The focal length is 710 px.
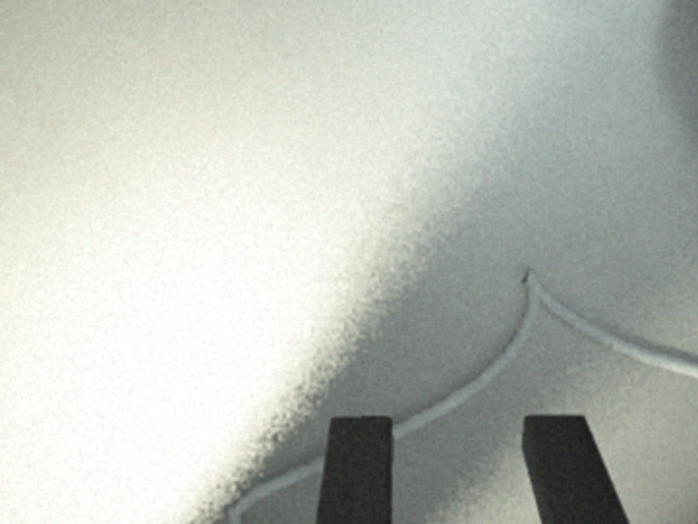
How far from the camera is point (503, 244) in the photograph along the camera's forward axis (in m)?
0.21

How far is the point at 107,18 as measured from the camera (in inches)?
7.94

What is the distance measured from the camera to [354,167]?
20.9cm

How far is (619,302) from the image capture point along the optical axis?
0.704ft

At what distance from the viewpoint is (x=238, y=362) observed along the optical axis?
0.24 m
